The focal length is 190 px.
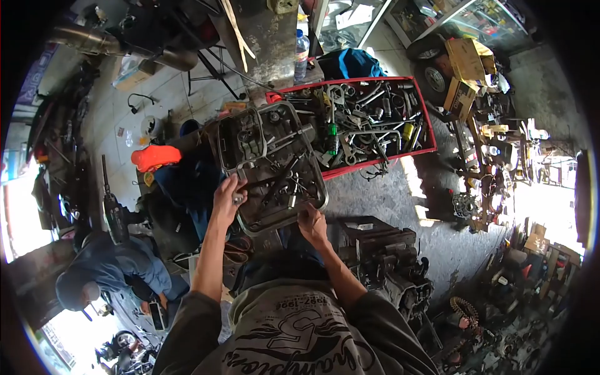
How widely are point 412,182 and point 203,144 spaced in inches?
57.42

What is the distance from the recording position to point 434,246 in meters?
1.396

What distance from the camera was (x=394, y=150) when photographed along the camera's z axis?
653 mm

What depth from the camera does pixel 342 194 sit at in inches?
53.15

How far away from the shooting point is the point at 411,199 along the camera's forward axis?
1352 millimetres

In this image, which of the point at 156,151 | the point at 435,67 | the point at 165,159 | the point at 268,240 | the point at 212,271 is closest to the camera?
the point at 212,271

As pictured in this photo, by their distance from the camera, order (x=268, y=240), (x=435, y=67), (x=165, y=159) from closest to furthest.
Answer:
(x=165, y=159) → (x=268, y=240) → (x=435, y=67)

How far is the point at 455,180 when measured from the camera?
1.319m

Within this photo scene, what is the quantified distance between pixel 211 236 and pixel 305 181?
1.132 ft

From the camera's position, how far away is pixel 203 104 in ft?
3.528

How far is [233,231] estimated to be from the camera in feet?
2.050

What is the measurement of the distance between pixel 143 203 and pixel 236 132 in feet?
1.442

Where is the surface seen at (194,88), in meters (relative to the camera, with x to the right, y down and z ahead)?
(-0.706, -0.762, 1.046)

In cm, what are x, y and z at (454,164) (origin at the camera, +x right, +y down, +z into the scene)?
(141.6, -30.2, 126.3)

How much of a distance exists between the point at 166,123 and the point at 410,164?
1.864 metres

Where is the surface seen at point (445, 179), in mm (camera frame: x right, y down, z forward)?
(1349, -170, 1332)

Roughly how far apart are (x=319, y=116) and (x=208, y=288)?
2.028ft

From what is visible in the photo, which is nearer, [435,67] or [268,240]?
[268,240]

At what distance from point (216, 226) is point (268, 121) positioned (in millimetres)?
378

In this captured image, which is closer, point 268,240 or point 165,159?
point 165,159

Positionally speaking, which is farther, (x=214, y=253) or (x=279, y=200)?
(x=279, y=200)

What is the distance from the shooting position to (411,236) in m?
0.805

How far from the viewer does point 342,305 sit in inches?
15.74
